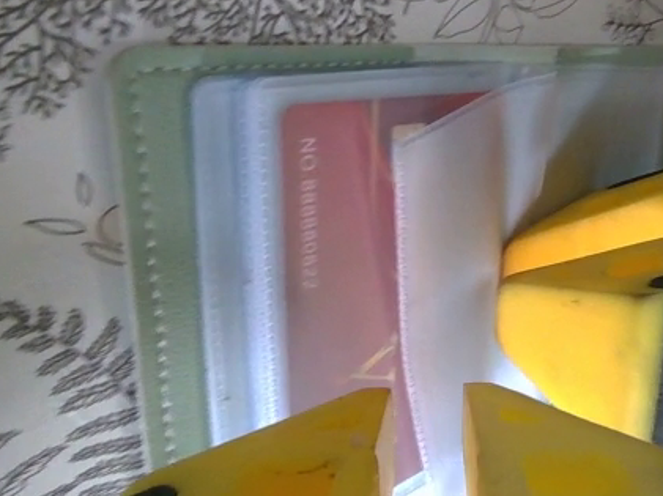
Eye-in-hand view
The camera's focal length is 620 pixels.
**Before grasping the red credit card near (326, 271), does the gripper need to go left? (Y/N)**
Y

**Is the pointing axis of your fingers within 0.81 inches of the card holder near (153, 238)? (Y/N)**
N

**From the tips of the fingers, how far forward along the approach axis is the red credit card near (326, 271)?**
3.2 centimeters

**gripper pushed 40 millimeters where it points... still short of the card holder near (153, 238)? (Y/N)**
N

